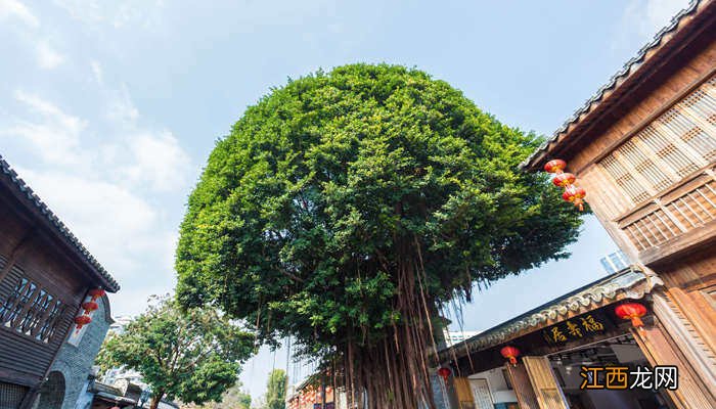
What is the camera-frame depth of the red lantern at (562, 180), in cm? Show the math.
Edges: (552, 182), (575, 176)
True span across the line of sight ≈ 36.6 cm
Span in the image = √((575 − 552)² + (182 − 176)²) = 24 px
Focal length ≈ 290 px
Depth = focal length × true span ÷ span in the image = 290 × 36.6 ÷ 24 = 442.2 cm
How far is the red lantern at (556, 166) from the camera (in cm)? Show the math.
Edges: (543, 166), (566, 166)
True span across the line of sight ≈ 36.3 cm
Span in the image = 566 − 543 = 23 px
Depth = focal length × true span ÷ span in the image = 290 × 36.3 ÷ 23 = 457.7 cm
